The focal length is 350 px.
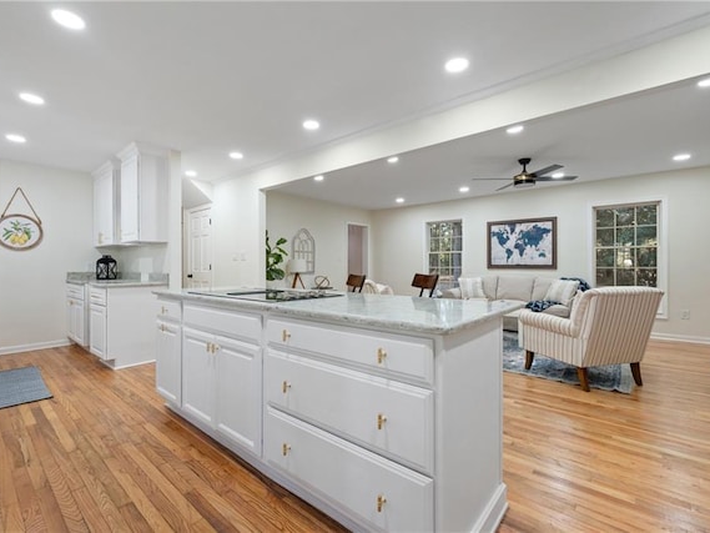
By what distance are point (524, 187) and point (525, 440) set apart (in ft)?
16.7

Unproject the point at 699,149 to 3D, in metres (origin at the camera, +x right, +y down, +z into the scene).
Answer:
(4.03, -1.37, 4.27)

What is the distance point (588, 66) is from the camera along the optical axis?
2.46 meters

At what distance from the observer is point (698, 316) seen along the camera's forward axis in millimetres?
5095

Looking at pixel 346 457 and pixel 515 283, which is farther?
pixel 515 283

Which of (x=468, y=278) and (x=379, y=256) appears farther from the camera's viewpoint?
(x=379, y=256)

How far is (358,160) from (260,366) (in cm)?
265

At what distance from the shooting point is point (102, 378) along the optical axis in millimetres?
3384

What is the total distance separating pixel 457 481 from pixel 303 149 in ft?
12.4

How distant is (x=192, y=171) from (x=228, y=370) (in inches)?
162

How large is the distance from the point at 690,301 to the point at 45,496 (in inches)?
283

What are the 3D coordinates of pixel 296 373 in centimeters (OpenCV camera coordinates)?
(-28, 50, 161)

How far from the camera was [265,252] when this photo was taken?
5018 mm

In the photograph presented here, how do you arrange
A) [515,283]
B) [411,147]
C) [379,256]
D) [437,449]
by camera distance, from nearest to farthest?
[437,449] → [411,147] → [515,283] → [379,256]

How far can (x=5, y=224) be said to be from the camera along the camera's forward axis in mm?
4316

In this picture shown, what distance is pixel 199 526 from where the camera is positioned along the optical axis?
57.8 inches

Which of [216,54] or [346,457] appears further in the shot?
[216,54]

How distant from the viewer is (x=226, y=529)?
4.77 ft

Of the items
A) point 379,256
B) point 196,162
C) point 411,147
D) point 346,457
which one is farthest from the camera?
point 379,256

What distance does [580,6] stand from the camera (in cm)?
195

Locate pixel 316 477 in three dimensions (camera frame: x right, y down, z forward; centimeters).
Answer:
(-17, 92, 152)

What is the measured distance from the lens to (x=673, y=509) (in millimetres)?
1648

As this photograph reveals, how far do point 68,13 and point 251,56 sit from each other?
100cm
